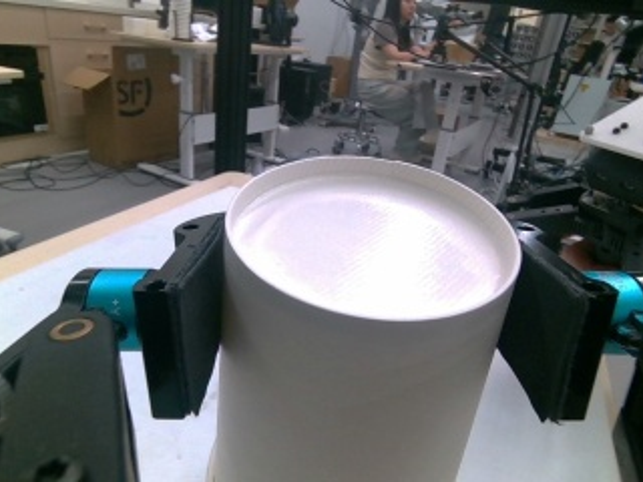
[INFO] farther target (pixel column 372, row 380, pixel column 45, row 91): pixel column 45, row 91
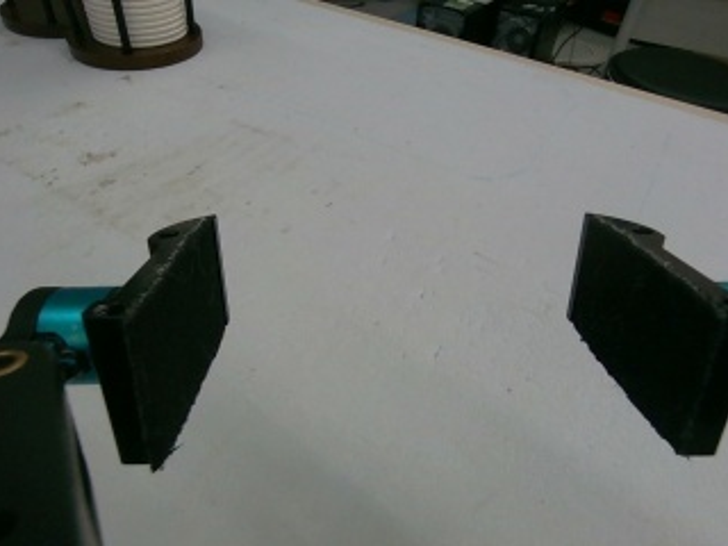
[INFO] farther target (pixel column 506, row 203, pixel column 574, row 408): pixel column 506, row 203
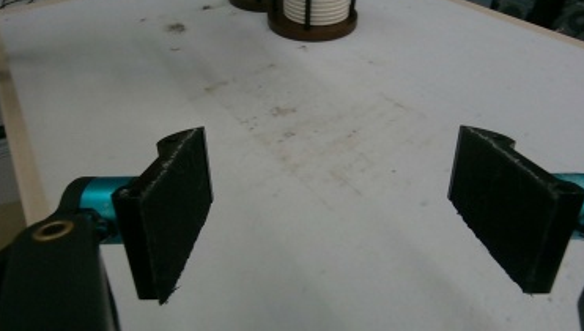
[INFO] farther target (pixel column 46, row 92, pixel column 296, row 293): pixel column 46, row 92
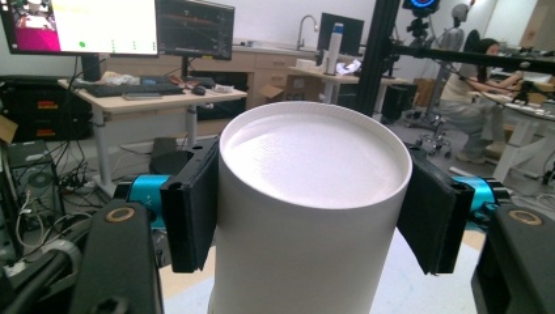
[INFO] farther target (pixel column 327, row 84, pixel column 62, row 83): pixel column 327, row 84
